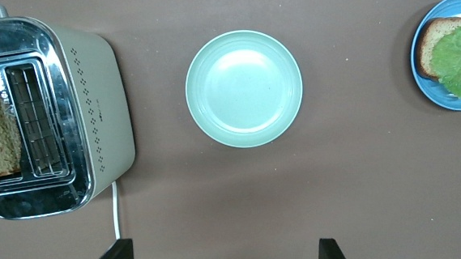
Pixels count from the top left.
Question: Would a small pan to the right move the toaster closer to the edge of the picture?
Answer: yes

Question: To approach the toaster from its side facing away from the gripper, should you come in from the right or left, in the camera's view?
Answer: left

